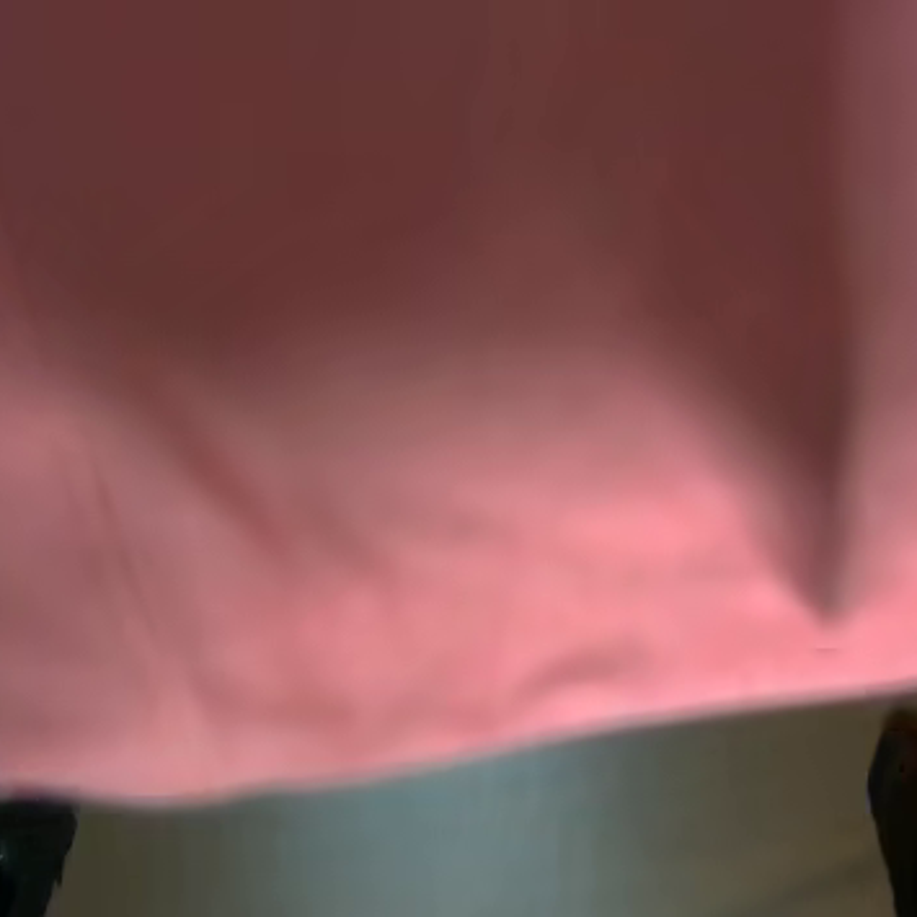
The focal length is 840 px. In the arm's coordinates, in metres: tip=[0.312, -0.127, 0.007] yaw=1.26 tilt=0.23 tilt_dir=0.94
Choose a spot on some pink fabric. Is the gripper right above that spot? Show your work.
Pink fabric: pixel (494, 365)
Where the gripper would land: (424, 650)
Offset right in the picture ≈ 0.008 m
Offset up in the picture ≈ 0.039 m
Picture right, in the arm's axes = (cos(yaw), sin(yaw)) = (cos(1.26), sin(1.26)) = (0.306, 0.952)
Picture up, in the arm's axes = (-sin(yaw), cos(yaw)) = (-0.952, 0.306)
Move = offset right × picture right + offset up × picture up = 0.008 × (0.306, 0.952) + 0.039 × (-0.952, 0.306) = (-0.035, 0.020) m
Target = tip + move = (0.312, -0.127) + (-0.035, 0.020) = (0.277, -0.107) m
Distance to move = √((-0.035)² + 0.020²) = 0.040 m
Lined up (within 0.02 m)? 0.040 ≥ 0.02, so no
